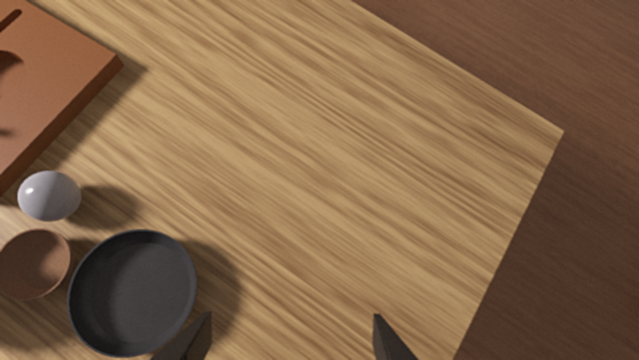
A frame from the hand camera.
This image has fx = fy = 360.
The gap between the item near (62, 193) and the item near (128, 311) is 0.039 m.
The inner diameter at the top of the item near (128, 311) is 0.095 m.
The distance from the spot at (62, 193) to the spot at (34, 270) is 0.072 m.
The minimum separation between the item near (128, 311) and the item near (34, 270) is 0.007 m.
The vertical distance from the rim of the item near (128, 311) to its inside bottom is 0.017 m.
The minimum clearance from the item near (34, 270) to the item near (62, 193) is 0.005 m.
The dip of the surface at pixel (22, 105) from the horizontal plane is 0 deg.
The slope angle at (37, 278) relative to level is 0 deg.
